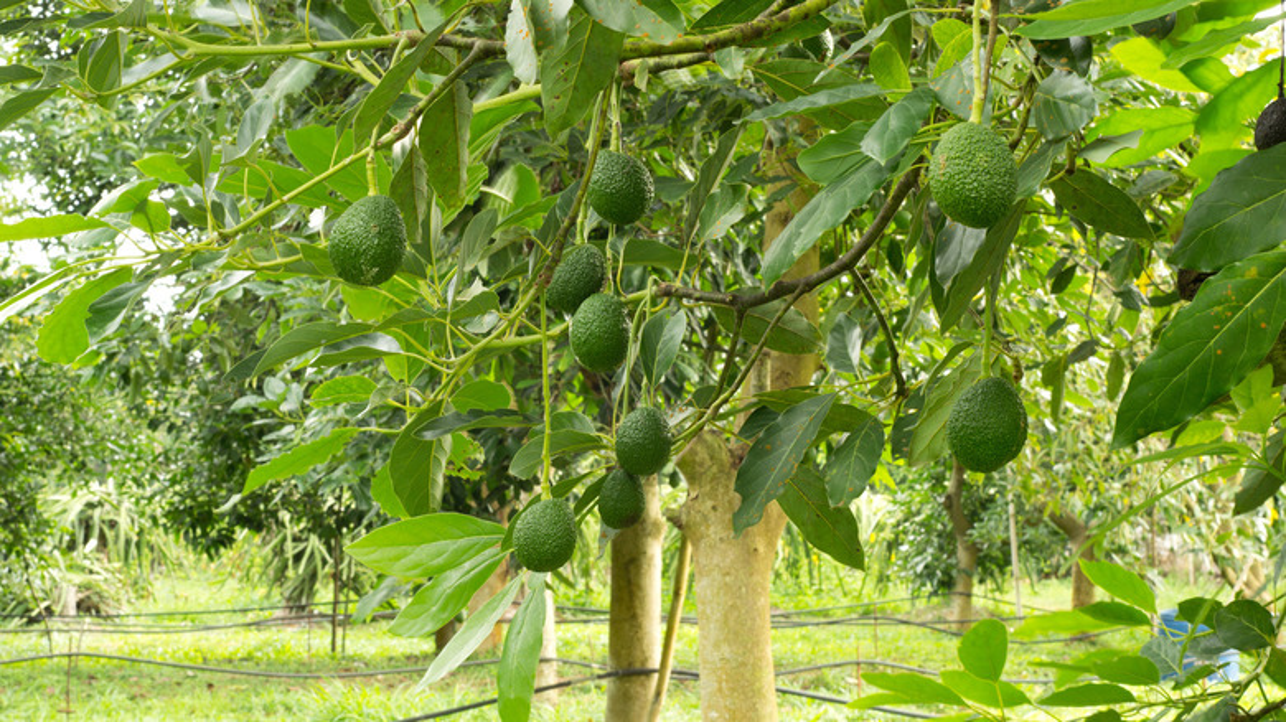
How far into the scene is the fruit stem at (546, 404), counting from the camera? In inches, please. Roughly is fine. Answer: around 51 in
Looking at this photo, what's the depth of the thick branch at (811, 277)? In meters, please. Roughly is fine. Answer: around 1.41 m
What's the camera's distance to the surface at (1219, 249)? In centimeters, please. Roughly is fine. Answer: around 111 cm
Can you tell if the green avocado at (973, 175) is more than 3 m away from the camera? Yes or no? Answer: no
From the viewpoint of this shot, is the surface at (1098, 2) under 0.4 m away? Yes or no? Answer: no
